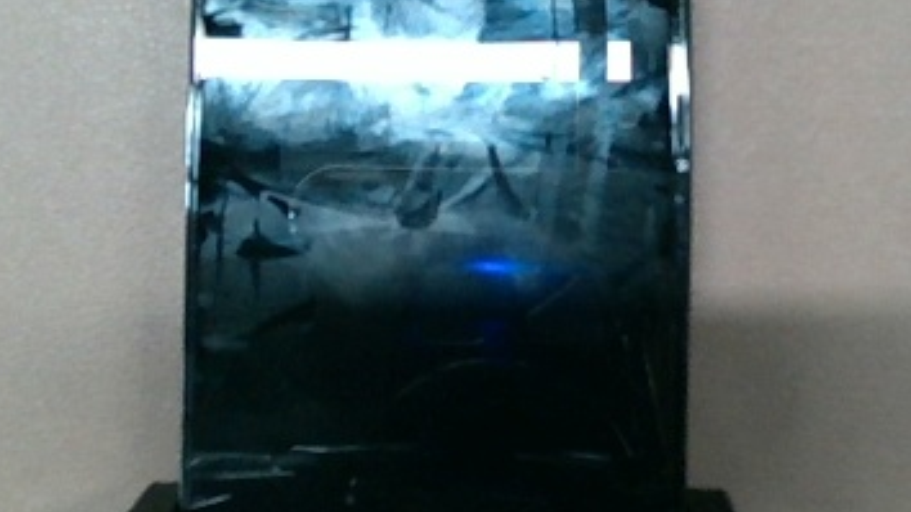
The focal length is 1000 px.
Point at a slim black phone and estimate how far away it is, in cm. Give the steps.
Pixel: (438, 317)
Edges: (186, 319), (685, 322)
Span in the image = √((685 − 186)² + (322 − 319)²) = 499 px
Real span ≈ 7.2 cm
Distance from the camera = focal length × real span ÷ span in the image = 1000 × 7.2 ÷ 499 = 14.4 cm
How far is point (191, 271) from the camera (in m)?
0.143
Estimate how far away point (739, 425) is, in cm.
15.4
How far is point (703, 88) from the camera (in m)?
0.156
